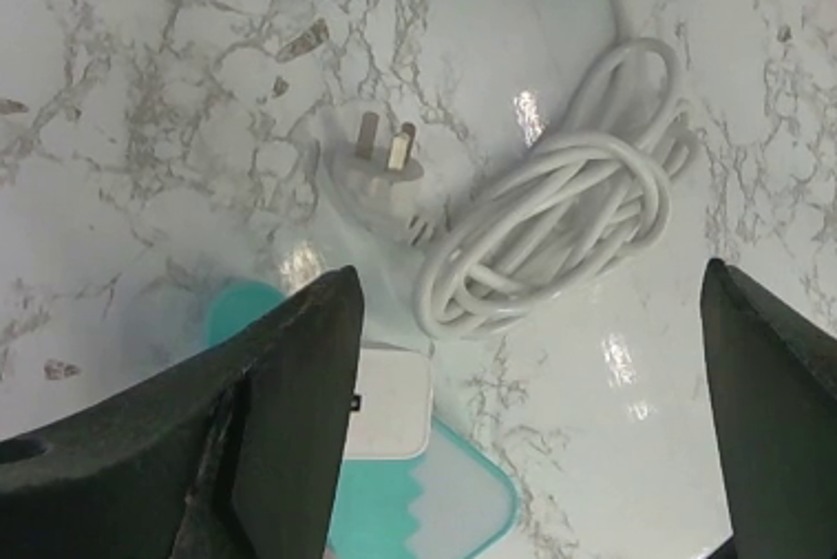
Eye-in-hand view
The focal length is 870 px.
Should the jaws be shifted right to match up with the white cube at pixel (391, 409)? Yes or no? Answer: No.
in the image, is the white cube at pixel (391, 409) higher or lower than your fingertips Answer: Lower.
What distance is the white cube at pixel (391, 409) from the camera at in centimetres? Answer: 25.2 cm.
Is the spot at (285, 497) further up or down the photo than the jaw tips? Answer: Down.
